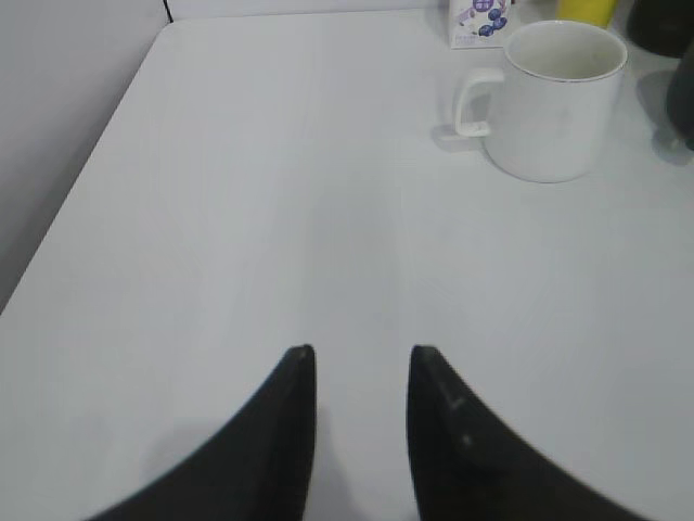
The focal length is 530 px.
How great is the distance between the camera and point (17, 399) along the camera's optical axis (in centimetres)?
30.9

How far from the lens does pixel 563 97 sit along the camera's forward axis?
1.175 feet

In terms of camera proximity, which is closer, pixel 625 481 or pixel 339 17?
pixel 625 481

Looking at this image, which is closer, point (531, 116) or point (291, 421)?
point (291, 421)

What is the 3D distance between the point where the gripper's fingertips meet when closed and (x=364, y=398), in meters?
0.184

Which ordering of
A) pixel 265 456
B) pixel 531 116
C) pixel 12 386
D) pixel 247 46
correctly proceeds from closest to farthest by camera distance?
1. pixel 265 456
2. pixel 12 386
3. pixel 531 116
4. pixel 247 46

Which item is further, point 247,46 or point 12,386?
point 247,46

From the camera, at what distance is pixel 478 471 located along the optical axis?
0.071 m

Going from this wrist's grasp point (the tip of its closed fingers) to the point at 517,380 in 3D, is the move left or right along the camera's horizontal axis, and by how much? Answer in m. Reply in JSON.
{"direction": "right", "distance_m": 0.093}

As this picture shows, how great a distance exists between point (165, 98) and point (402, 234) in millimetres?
286

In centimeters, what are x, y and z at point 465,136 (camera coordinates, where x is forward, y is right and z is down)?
(42.6, 9.5, -8.5)

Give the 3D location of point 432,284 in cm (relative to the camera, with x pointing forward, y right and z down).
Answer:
(34.6, 5.5, 2.7)

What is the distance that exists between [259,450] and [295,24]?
591 mm

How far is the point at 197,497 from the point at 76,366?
297 millimetres

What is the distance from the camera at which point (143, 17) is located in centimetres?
57.3

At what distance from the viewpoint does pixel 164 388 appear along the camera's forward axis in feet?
1.013

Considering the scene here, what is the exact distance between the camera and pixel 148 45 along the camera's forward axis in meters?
0.587

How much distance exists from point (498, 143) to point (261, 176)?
0.614 feet

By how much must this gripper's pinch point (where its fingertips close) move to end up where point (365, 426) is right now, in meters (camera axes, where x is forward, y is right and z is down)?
(0.165, 0.008, 0.066)

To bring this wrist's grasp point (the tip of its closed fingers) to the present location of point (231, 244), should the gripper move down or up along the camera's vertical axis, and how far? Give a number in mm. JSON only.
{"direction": "up", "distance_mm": 30}

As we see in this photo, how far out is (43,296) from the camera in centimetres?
35.9

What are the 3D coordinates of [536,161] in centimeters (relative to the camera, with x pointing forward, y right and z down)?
(39.5, 13.9, -6.0)

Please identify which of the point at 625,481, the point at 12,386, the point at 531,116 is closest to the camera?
the point at 625,481

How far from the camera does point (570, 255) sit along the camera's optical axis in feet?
1.163

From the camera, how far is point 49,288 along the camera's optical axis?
0.364m

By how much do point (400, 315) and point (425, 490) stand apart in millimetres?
234

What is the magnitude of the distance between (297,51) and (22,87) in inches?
10.11
